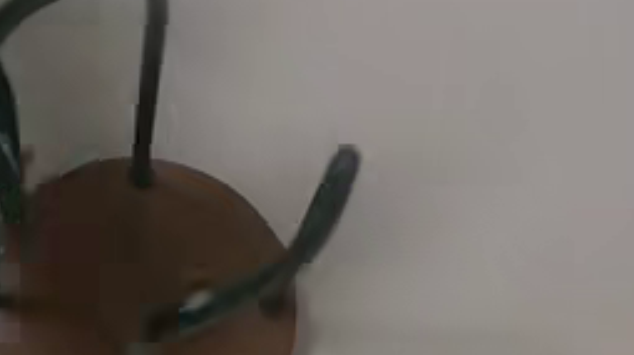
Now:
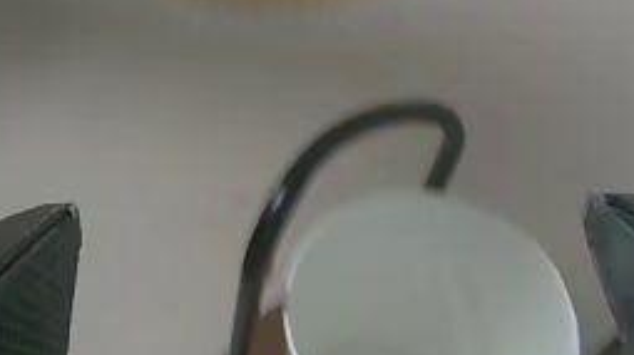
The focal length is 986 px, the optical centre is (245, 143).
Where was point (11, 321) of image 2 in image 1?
on the gripper
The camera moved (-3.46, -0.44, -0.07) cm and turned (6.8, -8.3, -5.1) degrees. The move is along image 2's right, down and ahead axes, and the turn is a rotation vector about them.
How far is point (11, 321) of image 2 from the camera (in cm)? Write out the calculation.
Match in image 1: it moves with the camera, so can't triangulate
Depth by eye ≈ 7.8 cm
